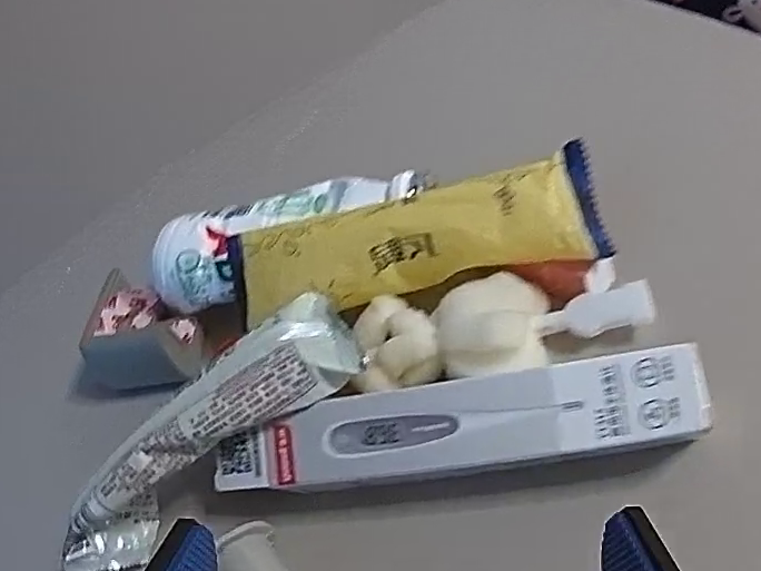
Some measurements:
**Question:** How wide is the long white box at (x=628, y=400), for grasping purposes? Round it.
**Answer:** 0.03 m.

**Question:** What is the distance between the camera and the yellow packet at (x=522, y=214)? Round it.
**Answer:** 0.24 m.

